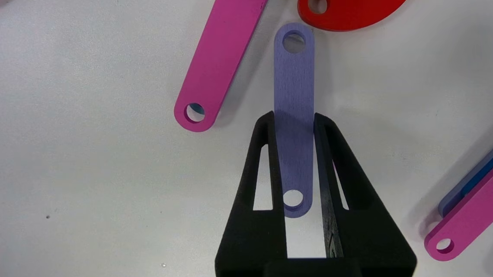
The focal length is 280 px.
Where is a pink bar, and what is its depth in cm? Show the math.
Location: (225, 52)
Edges: (199, 40), (241, 58)
Size in the image = √((241 − 199)² + (58 − 40)²) = 46 px
Physical size ≈ 2.0 cm
Depth = focal length × physical size / size in the image = 280 × 2.0 / 46 = 12.2 cm
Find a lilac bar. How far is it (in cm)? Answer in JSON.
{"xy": [293, 91], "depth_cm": 11.8}
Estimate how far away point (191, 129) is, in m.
0.135
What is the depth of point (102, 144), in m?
0.144
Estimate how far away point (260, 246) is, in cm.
7.0
